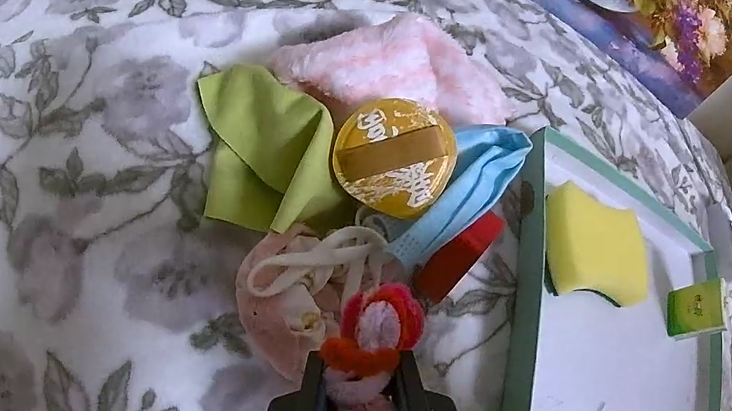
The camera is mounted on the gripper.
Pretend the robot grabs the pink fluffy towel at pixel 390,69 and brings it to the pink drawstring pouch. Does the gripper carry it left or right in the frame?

left

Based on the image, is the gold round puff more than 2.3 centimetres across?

yes

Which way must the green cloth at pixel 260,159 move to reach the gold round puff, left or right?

right

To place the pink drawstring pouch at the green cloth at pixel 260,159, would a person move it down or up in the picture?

up

